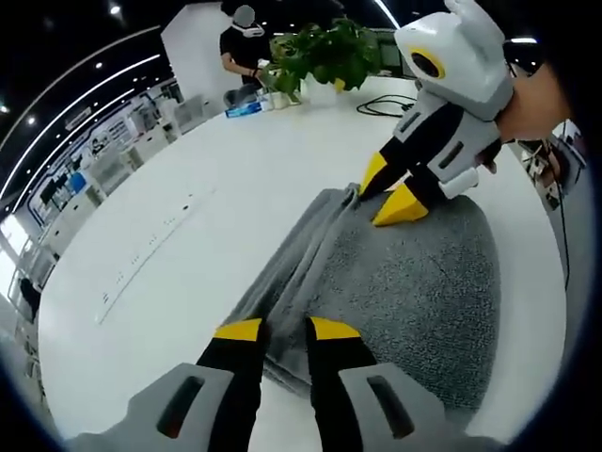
Measured from the camera, the blue box seen at 245,109 is 63.7 centimeters away.
From the look of it, the grey towel seen at 414,282 is 12.4 centimeters from the camera.
The segment joining pixel 182,86 and the white table seen at 235,170 has a length of 352.2 centimeters.
Seen from the camera, pixel 338,336 lies at a depth of 8.6 centimeters.
The photo places pixel 182,86 at a depth of 228.5 centimeters.
The distance from the camera to the white table seen at 235,170 comes out to 33.0 centimeters.
Straight-line distance, the grey towel seen at 414,282 to the blue box seen at 245,109: 76.1 centimeters.
Pixel 197,269 has a depth from the camera of 19.5 centimeters.
